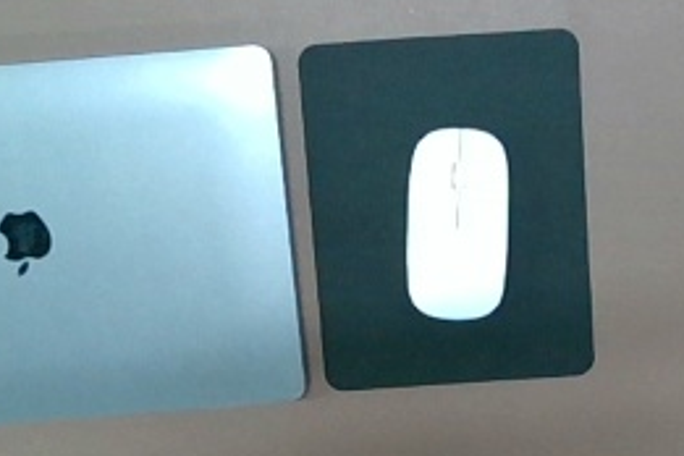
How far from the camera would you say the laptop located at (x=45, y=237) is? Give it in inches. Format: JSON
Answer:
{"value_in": 23}
